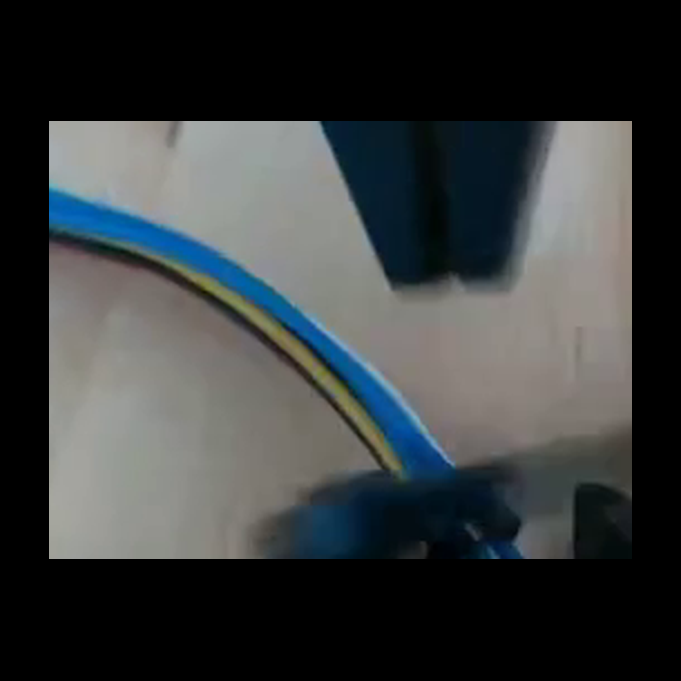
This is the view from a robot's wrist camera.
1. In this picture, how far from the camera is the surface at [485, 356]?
0.122 m or so.
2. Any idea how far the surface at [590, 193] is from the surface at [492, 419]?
About 0.055 m, straight-line.
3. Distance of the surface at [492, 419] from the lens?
Depth: 0.115 m.
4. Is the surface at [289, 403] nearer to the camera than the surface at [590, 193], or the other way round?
The surface at [289, 403] is nearer.
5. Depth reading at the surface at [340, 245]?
About 0.135 m from the camera.
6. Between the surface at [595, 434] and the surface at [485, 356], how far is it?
Estimated: 0.022 m.
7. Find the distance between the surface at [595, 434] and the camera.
Roughly 0.113 m from the viewpoint.
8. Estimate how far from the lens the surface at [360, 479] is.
That's 0.109 m.
